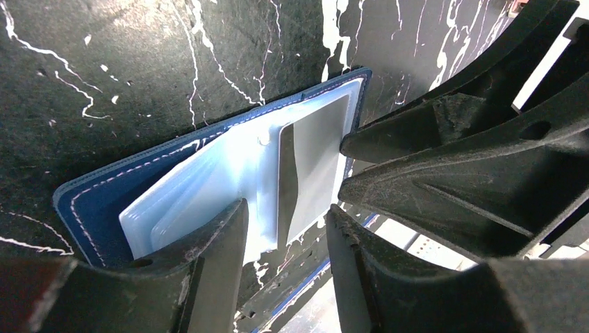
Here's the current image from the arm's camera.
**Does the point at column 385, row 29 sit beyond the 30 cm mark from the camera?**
No

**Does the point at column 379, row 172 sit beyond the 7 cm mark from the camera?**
Yes

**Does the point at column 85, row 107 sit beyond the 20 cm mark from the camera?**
No

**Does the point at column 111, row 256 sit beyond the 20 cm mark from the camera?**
No

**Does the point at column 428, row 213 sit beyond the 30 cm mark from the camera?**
No

